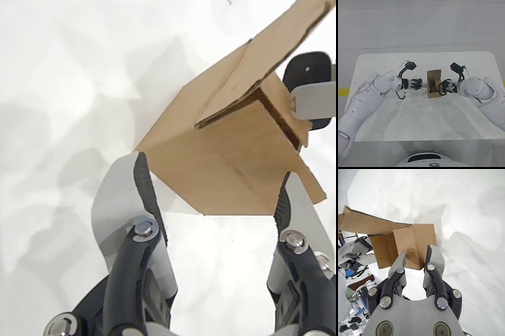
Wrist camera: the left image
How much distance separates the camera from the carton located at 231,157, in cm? Roughly 14.1 cm.
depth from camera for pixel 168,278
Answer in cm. Roughly 9.6 cm.
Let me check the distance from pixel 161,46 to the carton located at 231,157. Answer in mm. Roughly 129 mm.
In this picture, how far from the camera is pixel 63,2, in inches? Roughly 7.2 in.
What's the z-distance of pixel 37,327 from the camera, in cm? Roughly 15.3 cm.
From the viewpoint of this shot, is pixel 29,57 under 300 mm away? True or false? True.
